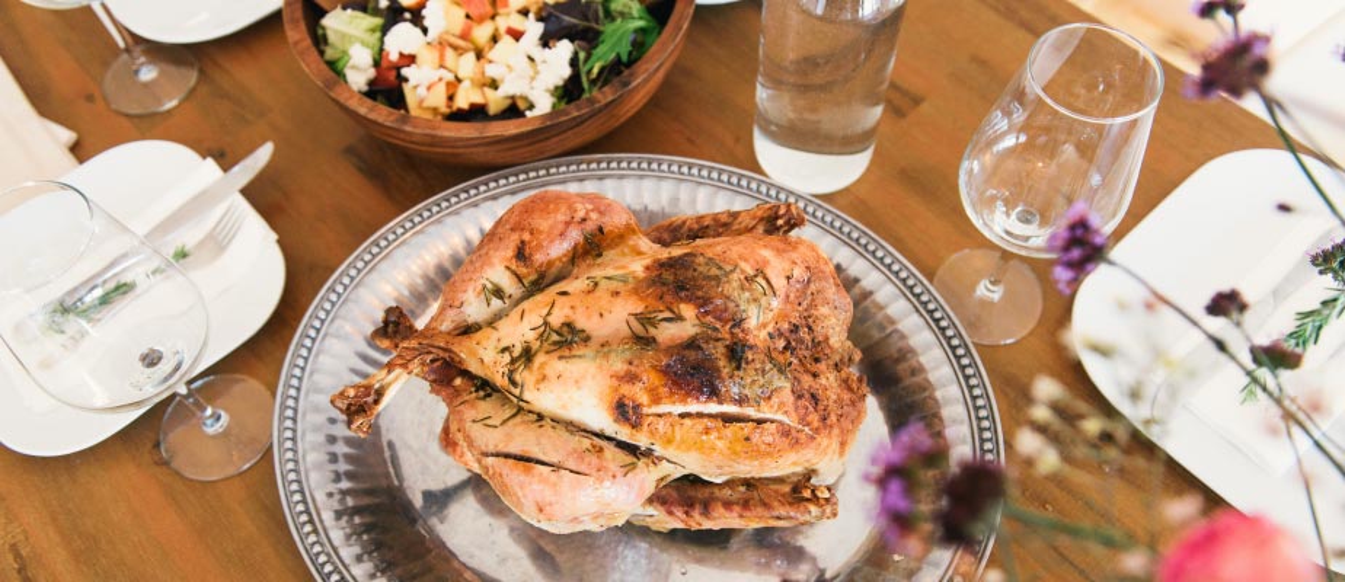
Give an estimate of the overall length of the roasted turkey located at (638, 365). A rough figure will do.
11 in.
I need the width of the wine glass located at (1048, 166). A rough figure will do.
4 in.
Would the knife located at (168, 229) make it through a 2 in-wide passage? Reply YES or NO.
YES.
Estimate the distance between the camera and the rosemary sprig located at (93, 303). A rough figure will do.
28 in.
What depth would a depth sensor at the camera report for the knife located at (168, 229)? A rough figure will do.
32 in.
